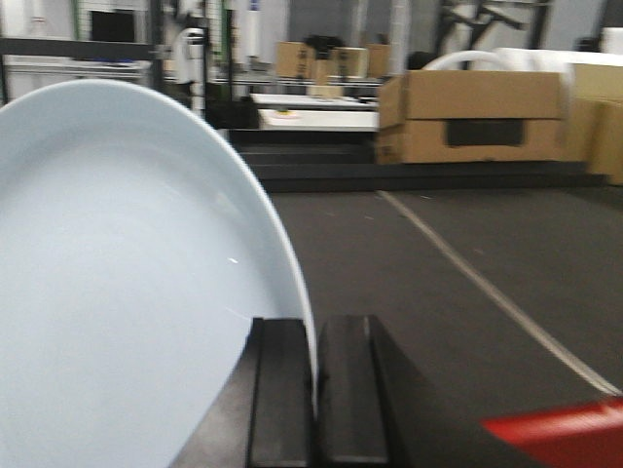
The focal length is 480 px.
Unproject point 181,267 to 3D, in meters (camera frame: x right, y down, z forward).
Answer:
(-0.045, 0.017, 0.168)

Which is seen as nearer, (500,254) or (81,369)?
(81,369)

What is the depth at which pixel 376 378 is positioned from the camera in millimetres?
91

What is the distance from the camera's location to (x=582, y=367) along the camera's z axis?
0.69 meters

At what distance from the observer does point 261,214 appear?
0.14m

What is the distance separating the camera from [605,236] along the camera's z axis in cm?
112.8

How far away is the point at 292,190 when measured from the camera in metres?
1.39

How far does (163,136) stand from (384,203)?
1208 millimetres

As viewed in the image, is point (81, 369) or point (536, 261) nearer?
point (81, 369)

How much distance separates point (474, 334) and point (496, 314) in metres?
0.08

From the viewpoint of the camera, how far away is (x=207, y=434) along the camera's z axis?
0.245 ft

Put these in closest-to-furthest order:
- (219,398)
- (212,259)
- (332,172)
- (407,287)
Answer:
(219,398) < (212,259) < (407,287) < (332,172)

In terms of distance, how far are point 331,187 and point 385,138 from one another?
329 mm

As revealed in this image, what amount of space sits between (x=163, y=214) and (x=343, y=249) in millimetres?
877

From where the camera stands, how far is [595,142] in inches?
61.20

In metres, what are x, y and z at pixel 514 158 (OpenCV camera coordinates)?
(0.628, -0.186, 1.517)

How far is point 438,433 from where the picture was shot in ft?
0.23

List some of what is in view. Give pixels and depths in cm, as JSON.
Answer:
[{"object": "white plate", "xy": [117, 283], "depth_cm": 17.4}, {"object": "grey mat", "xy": [409, 263], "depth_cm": 97.8}]
